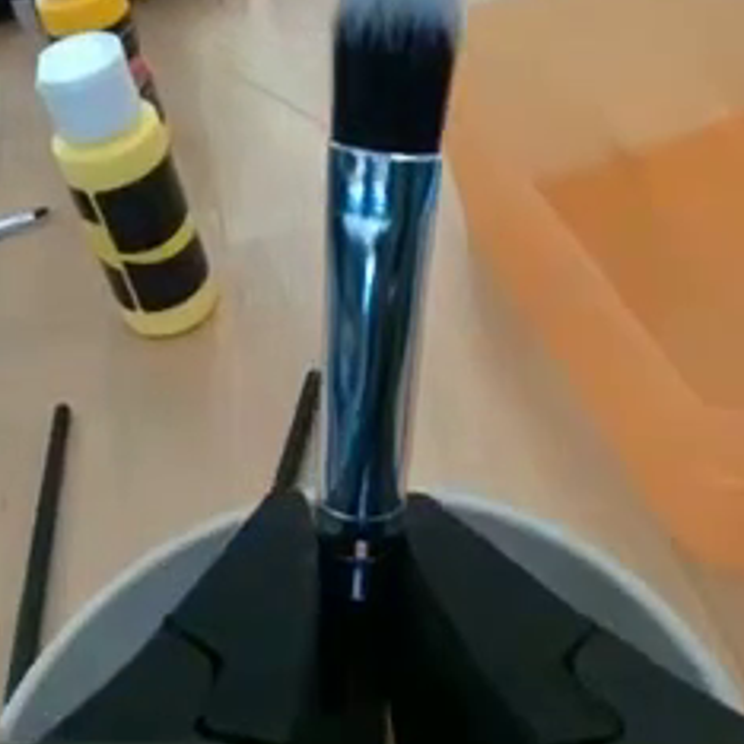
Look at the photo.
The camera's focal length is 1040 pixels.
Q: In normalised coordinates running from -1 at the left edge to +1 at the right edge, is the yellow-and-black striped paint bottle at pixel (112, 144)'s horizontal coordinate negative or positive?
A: Negative
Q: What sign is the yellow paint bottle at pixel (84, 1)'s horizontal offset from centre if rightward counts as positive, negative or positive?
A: Negative
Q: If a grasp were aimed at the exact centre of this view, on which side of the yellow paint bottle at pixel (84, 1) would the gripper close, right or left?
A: Right
